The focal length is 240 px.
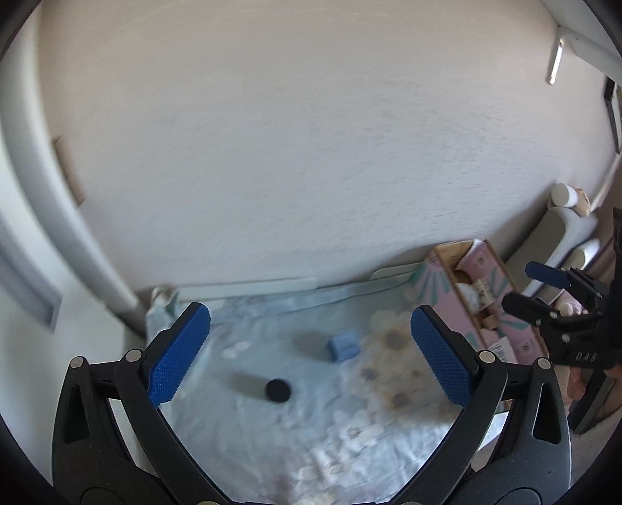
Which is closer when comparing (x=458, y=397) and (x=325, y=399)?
(x=458, y=397)

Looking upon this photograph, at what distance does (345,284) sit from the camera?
1.465ft

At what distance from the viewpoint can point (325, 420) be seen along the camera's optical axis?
0.277m

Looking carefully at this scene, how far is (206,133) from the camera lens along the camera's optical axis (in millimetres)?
195

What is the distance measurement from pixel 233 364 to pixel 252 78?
365 millimetres

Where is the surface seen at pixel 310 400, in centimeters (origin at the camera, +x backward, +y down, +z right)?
(-29.7, 21.4, -0.2)

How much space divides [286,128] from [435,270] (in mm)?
353

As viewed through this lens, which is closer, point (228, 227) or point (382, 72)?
point (382, 72)

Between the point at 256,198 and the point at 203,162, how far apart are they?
79 millimetres

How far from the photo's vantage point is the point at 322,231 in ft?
1.107

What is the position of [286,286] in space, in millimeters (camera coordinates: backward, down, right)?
(-415, 58, -45)

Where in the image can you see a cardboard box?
[439, 258]

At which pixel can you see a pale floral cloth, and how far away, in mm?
[350,435], 263 mm

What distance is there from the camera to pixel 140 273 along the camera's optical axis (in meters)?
0.299

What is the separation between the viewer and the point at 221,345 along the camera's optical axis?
33.6 cm

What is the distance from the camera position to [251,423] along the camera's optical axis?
26.1cm

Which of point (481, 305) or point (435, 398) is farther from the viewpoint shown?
point (481, 305)

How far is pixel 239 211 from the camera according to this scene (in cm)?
28.0

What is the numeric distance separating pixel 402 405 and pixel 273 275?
30.4 cm

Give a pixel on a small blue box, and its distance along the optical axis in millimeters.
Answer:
[343, 346], 362 millimeters
